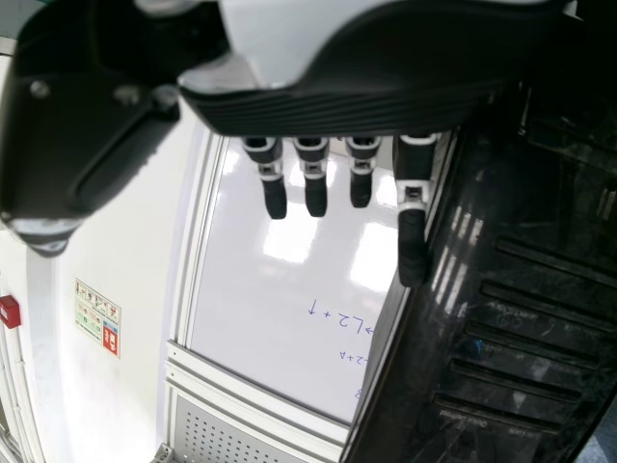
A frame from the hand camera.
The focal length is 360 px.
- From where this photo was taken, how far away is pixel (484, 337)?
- 0.077 metres
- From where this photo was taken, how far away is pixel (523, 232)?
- 0.070 metres
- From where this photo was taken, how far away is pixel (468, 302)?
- 0.077 metres
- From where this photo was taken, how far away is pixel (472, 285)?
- 0.076 metres
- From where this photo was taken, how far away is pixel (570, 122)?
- 0.064 metres
